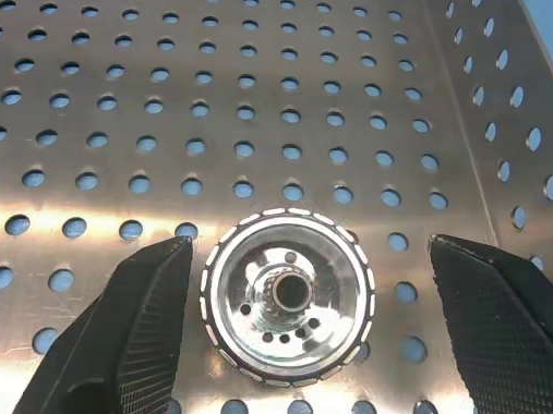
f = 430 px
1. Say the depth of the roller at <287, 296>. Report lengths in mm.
The roller at <287, 296> sits about 106 mm away.
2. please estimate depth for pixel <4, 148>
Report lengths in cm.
It's roughly 13.3 cm from the lens.
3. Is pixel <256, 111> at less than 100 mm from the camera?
nope
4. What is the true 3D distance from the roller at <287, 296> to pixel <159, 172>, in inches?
Just about 2.4 in.
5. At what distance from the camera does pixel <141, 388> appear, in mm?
Somewhere near 66 mm.
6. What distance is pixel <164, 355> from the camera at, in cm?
About 7.7 cm.
